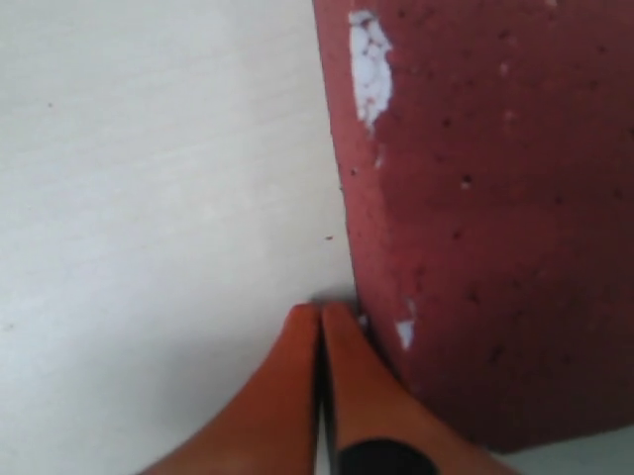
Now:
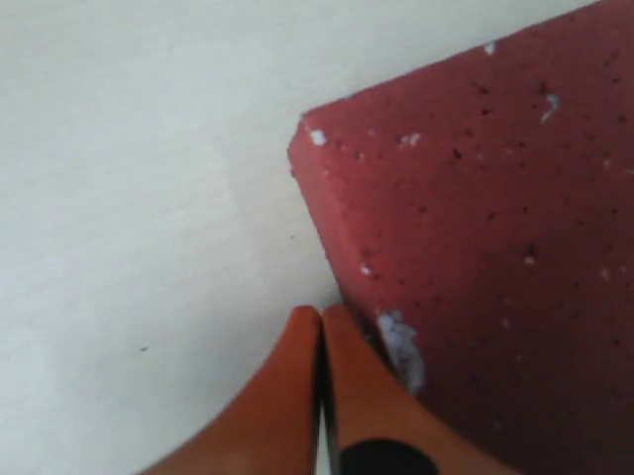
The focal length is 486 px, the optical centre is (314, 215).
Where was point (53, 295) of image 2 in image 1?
[203, 155]
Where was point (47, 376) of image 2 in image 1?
[195, 242]
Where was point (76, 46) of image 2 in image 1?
out of view
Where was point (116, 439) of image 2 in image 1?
[266, 314]
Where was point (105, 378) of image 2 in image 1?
[256, 248]
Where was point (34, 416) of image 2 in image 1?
[181, 283]
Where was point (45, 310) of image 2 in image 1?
[194, 170]
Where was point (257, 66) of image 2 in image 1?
out of view
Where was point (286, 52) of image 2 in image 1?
out of view
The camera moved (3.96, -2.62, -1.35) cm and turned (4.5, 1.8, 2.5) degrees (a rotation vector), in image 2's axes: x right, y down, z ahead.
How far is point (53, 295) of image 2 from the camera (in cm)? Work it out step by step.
In image 1: (203, 155)
Lens distortion: small
Without the rotation = (203, 155) rotated by (-4.5, -1.8, -2.5) degrees = (186, 198)
Shift in x = 186 - 53 = 133 px
Pixels from centre = 186 - 314 = -128 px
Depth = (focal length * move right - pixels from centre * move ahead) / shift = (486 * 3.96 - (-128) * (-1.35)) / 133 = (1924.56 - 172.8) / 133 = 1751.76 / 133 = 13.2 cm
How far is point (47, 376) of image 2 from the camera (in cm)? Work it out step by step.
In image 1: (195, 242)
Lens distortion: small
Without the rotation = (195, 242) rotated by (-4.5, -1.8, -2.5) degrees = (180, 287)
Shift in x = 180 - 47 = 133 px
Pixels from centre = 180 - 314 = -134 px
Depth = (focal length * move right - pixels from centre * move ahead) / shift = (486 * 3.96 - (-134) * (-1.35)) / 133 = (1924.56 - 180.9) / 133 = 1743.66 / 133 = 13.1 cm
